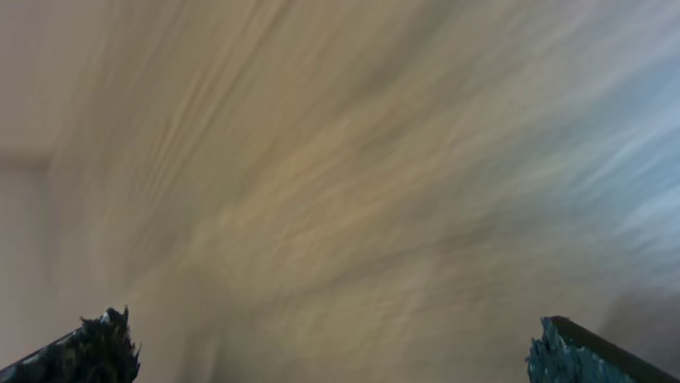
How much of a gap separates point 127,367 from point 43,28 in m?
0.64

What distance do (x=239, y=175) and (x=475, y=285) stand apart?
0.19 metres

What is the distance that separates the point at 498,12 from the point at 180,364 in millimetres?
361

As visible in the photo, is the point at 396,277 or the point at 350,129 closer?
the point at 396,277

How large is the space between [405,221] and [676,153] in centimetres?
9.9

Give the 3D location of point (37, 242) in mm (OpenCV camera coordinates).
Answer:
(-640, 107, 865)

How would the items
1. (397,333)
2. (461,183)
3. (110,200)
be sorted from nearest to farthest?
(461,183)
(397,333)
(110,200)

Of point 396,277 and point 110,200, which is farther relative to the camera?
point 110,200

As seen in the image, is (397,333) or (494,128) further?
(397,333)

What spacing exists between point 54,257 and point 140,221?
0.50m

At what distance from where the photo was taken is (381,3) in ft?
0.64

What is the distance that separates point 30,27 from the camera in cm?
54.5

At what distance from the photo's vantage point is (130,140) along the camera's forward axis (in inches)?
18.56

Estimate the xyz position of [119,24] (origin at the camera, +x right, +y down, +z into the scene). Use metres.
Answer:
(-0.279, -0.212, 0.515)

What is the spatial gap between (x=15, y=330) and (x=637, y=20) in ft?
3.33

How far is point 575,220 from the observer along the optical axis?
0.13 meters

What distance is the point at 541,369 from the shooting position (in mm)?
97

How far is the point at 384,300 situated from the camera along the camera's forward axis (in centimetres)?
19.2

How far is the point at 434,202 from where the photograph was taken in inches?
6.82

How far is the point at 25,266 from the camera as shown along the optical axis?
2.732 ft

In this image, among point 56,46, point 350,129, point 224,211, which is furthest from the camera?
point 56,46

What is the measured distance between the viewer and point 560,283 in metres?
0.14

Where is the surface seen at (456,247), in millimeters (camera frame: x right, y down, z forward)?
(47, 22, 165)
